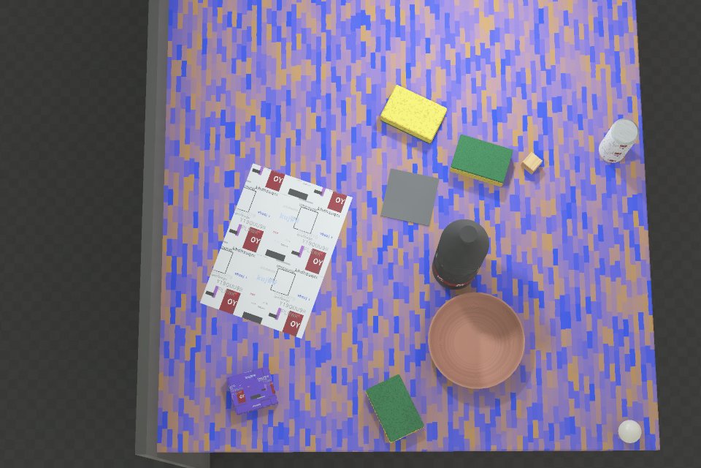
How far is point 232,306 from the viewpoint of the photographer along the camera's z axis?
8.160ft

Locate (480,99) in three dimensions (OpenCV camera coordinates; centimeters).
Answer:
(26.2, -26.9, 257.4)

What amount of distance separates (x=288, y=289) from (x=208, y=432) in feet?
1.026

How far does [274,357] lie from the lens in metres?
2.466

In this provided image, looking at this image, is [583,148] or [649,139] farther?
[649,139]

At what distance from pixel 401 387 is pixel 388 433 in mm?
88

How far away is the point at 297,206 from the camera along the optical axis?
2529 millimetres

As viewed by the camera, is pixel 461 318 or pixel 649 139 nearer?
pixel 461 318

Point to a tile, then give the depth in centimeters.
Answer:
(410, 197), 253.0 centimeters

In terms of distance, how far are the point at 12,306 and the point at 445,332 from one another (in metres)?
1.441

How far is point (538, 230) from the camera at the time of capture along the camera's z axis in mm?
2518

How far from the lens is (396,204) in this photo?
252.7 cm

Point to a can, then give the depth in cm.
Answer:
[618, 140], 241.7 cm

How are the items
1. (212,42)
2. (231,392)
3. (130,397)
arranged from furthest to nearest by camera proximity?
(130,397) > (212,42) > (231,392)

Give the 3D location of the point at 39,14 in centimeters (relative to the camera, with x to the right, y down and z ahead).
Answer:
(-87.0, -61.4, 358.6)

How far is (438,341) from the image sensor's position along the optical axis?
2451 mm

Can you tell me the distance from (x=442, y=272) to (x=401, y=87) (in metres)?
0.403

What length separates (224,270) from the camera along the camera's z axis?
8.208ft

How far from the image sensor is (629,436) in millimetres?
2394
